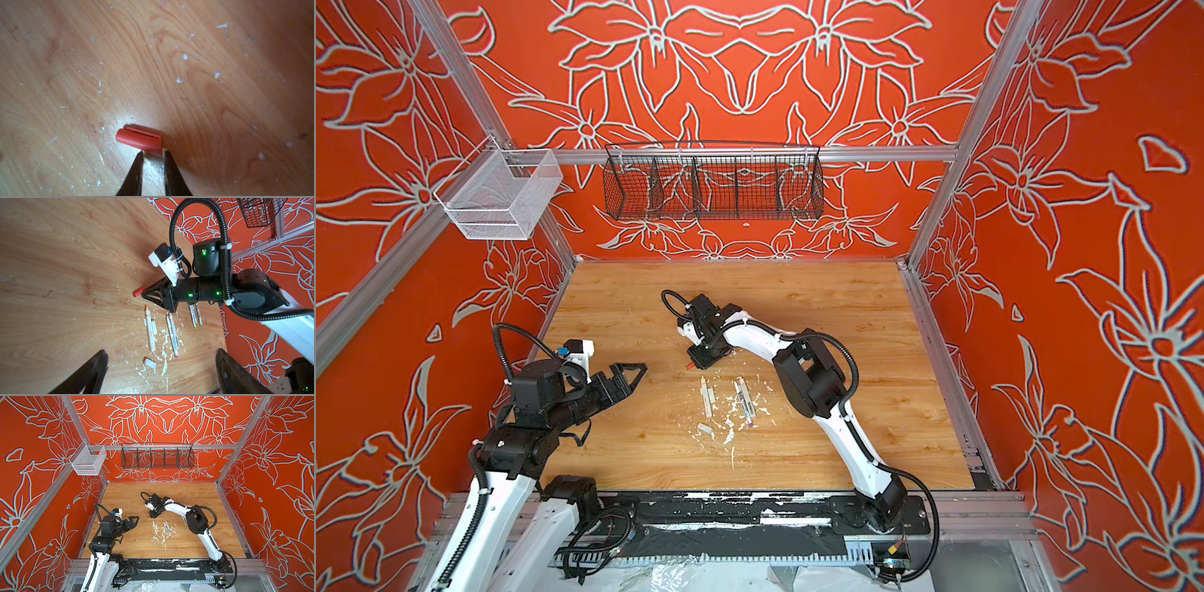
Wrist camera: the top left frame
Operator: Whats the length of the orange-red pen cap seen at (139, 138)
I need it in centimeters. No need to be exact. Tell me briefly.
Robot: From one end to the other, the orange-red pen cap seen at (139, 138) is roughly 4cm.
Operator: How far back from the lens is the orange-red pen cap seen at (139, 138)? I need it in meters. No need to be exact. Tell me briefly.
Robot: The orange-red pen cap seen at (139, 138) is at a depth of 0.09m.
